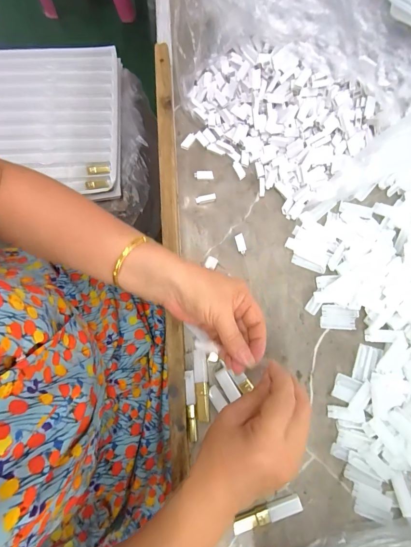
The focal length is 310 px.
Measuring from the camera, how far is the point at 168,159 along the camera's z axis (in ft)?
1.248

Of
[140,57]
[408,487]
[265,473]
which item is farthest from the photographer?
[140,57]

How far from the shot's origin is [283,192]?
0.388 m

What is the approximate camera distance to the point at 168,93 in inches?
15.85

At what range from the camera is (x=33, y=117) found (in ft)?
2.006

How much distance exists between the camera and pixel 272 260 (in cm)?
38.3

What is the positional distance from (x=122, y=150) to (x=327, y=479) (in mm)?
630

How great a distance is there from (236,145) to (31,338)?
32.7cm

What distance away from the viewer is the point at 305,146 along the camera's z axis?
37.1 centimetres

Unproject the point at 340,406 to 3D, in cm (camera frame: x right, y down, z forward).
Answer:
(15.6, 15.1, 35.0)

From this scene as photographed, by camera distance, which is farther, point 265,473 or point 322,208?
point 322,208

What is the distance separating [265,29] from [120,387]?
18.33 inches

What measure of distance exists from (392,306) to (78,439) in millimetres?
355

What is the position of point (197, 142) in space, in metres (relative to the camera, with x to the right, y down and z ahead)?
(-0.010, -0.179, 0.410)

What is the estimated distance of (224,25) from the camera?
375 mm

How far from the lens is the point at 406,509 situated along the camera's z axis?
314 mm

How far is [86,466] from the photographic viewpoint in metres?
0.326

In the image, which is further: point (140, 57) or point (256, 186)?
point (140, 57)

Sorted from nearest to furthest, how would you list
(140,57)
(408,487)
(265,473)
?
(265,473), (408,487), (140,57)

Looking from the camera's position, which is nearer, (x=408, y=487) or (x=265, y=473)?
(x=265, y=473)

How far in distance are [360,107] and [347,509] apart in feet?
1.499

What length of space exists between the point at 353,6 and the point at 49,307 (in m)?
0.472

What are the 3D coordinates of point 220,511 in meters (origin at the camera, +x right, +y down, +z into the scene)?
(0.012, 0.181, 0.240)
